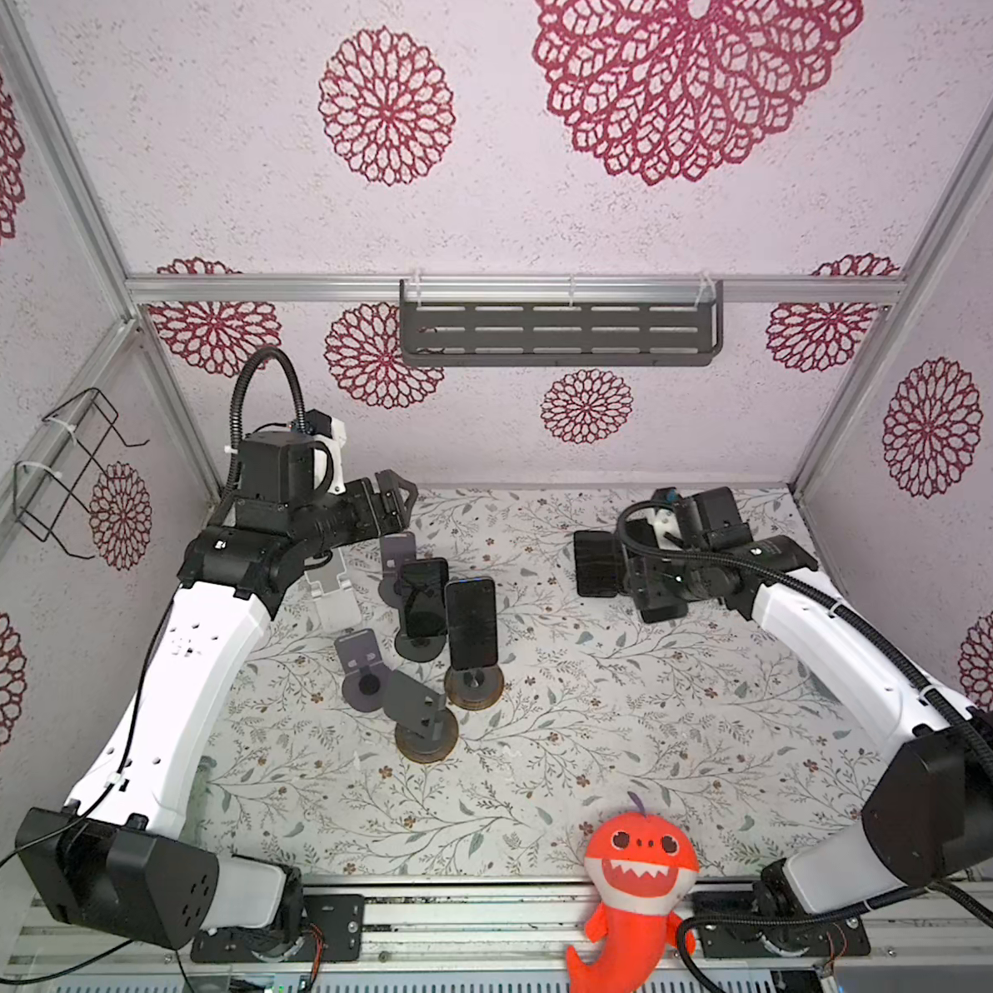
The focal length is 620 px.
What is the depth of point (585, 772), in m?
0.879
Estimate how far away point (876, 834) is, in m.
0.488
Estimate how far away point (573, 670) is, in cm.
98.5
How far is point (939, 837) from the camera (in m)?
0.436
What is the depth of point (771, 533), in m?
1.171
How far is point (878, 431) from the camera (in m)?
1.056
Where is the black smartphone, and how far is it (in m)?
(596, 572), 1.102 m
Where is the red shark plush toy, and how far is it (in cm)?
(637, 858), 73.2 cm
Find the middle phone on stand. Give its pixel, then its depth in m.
(474, 602), 0.868 m
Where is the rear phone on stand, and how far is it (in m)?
(424, 584), 1.069 m
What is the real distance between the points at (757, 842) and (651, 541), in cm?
42.7
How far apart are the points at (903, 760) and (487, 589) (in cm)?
52.0
